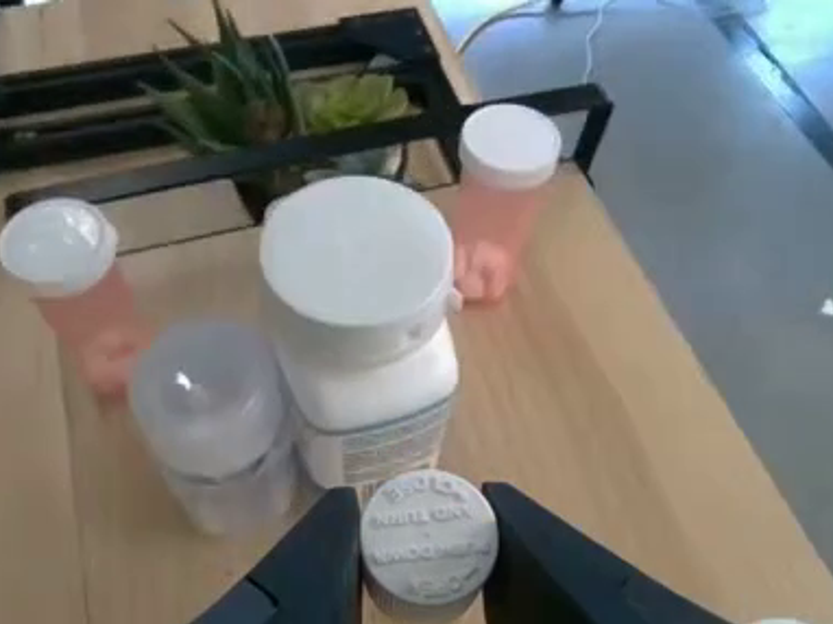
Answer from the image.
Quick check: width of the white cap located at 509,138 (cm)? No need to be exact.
It measures about 3 centimeters.
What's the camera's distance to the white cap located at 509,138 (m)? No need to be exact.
The depth is 0.19 meters.
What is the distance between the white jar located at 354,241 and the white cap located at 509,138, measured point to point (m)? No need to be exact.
It comes to 0.07 meters.
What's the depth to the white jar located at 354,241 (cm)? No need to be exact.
That's 14 centimeters.
